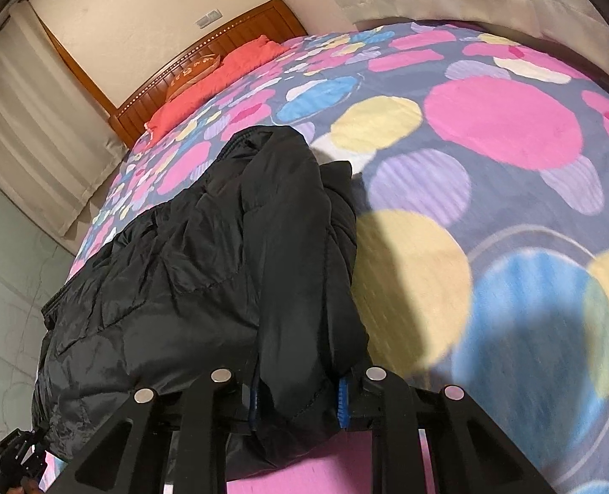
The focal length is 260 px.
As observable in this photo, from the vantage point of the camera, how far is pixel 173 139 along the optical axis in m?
0.84

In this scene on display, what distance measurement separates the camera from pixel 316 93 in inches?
14.70

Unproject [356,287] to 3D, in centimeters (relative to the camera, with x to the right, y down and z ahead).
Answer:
(3.0, 2.3, 14.8)

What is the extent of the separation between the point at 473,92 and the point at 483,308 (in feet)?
0.76

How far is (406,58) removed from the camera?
1.069ft

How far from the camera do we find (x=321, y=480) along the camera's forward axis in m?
0.09

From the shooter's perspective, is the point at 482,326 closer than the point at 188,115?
Yes

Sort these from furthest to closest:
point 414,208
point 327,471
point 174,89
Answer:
1. point 174,89
2. point 414,208
3. point 327,471

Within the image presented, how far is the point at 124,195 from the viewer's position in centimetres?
74.7

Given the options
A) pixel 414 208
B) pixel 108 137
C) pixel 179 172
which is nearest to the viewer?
pixel 414 208

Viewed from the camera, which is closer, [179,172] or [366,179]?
[366,179]

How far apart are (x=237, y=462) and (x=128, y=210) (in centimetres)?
68.9

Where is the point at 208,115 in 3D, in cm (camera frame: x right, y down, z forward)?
(-31.5, -44.1, 74.4)

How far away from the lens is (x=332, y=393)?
0.08 metres

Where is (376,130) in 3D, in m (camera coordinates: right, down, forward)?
(0.069, -0.113, 0.228)

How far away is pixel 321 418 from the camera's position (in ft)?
0.26

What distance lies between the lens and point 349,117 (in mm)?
266

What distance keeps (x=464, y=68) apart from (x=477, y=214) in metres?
0.26

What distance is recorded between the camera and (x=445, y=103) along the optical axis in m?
0.21

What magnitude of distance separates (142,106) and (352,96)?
5.760 feet

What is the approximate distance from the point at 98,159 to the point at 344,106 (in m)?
2.04

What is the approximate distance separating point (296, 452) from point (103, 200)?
2.40 metres

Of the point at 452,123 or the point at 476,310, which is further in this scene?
the point at 452,123
